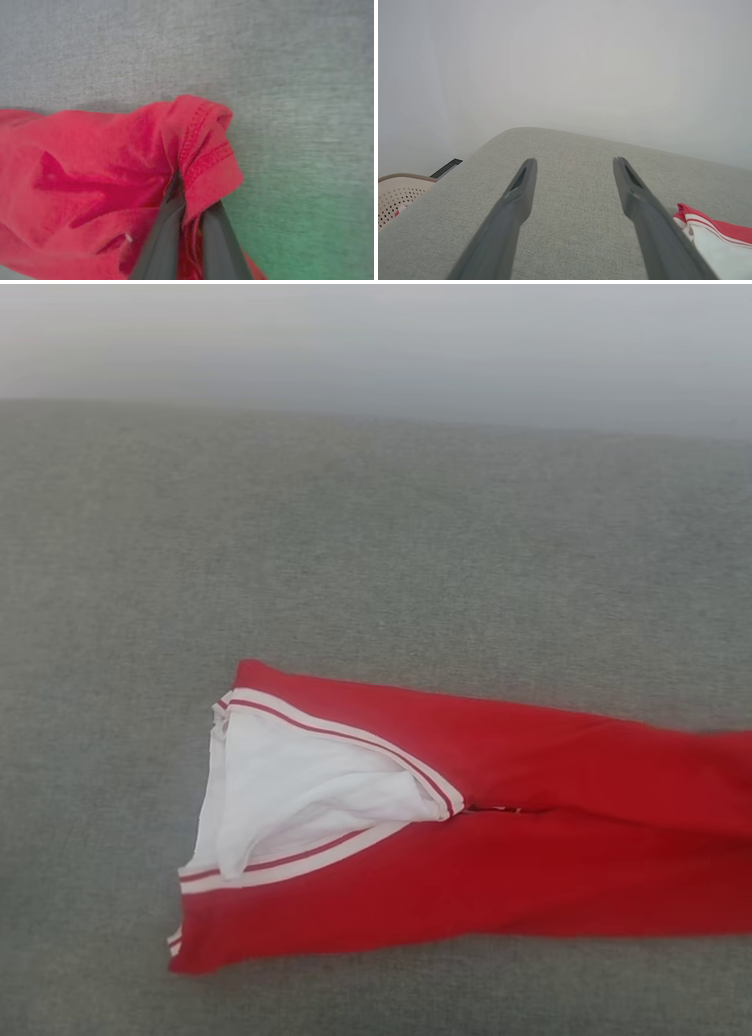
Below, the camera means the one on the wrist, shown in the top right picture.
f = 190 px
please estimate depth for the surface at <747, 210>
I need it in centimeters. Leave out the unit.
26.6
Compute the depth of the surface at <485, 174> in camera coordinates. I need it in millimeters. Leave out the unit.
321
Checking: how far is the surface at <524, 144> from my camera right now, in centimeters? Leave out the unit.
40.4
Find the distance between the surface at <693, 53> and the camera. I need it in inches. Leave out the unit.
16.0
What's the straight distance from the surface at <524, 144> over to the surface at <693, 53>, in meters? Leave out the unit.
0.431
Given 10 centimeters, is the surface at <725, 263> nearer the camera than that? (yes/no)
no
